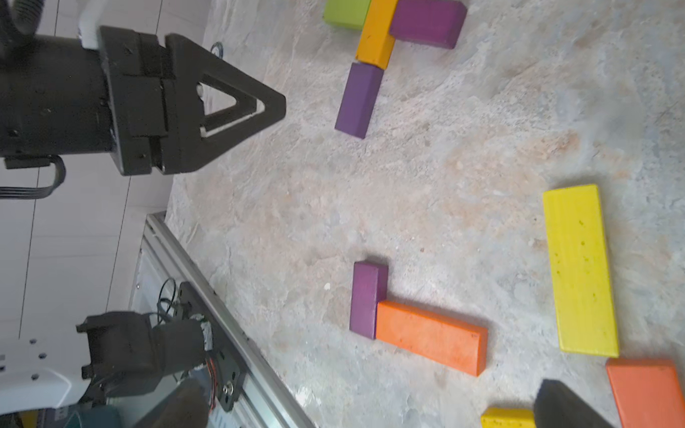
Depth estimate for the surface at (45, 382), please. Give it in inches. 15.0 in
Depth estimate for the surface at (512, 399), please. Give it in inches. 9.0 in
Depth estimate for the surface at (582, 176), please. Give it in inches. 7.8 in
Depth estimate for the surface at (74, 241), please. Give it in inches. 26.4 in
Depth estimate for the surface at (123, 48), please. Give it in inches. 7.3 in
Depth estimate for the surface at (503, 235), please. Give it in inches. 9.1 in
